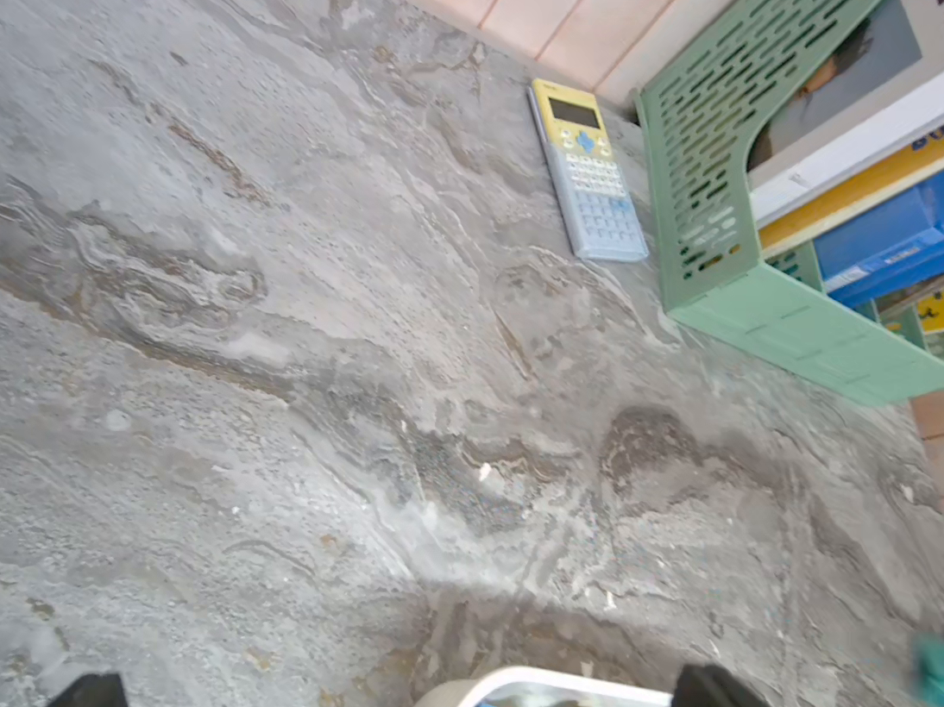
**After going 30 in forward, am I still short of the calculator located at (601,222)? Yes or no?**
No.

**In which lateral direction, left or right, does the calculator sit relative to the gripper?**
Right.

